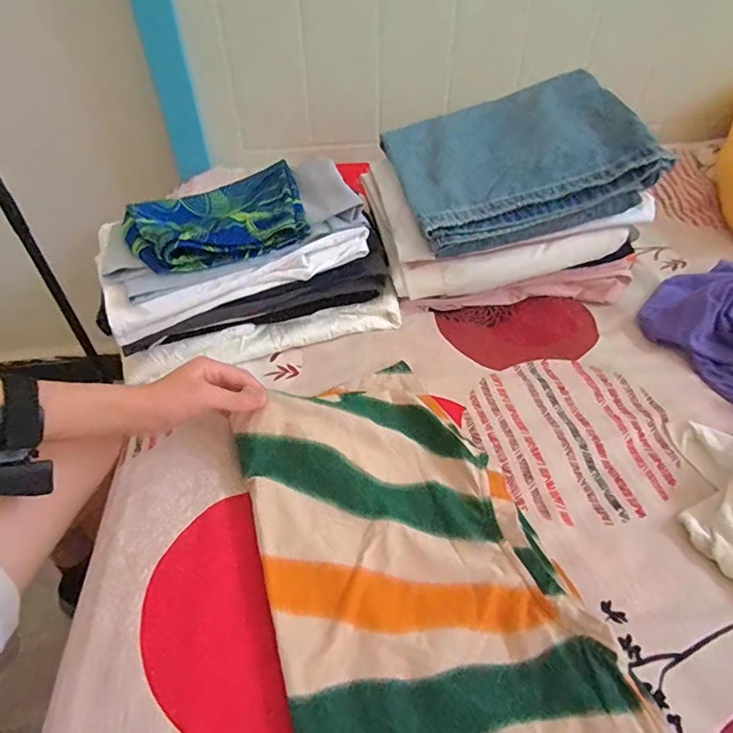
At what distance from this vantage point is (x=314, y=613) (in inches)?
15.42

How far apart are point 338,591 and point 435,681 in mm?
99

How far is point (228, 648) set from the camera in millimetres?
375

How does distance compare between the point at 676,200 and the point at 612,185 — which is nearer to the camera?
the point at 612,185

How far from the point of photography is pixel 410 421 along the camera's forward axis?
0.52 m

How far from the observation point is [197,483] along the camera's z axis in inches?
19.40

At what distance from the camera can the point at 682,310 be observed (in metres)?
0.63

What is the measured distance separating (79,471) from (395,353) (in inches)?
14.70

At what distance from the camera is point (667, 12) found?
0.85m

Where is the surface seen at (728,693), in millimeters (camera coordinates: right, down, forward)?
(273, 247, 364)

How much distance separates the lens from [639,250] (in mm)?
805

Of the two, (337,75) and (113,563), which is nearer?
(113,563)

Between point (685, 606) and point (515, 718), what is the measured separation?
180 mm

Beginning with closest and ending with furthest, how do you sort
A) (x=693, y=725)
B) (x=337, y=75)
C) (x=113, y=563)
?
1. (x=693, y=725)
2. (x=113, y=563)
3. (x=337, y=75)

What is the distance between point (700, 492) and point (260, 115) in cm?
88.8

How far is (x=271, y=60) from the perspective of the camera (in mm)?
836

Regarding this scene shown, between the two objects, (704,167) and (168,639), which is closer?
(168,639)

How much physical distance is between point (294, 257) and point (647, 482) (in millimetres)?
464

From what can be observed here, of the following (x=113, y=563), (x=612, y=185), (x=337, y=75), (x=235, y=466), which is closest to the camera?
(x=113, y=563)

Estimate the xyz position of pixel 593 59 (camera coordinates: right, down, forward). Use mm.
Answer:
(418, -566, 888)

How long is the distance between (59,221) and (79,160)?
22.3cm

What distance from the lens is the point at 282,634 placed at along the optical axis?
37.8cm

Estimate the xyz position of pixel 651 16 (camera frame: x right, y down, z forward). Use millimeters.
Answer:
(499, -612, 844)
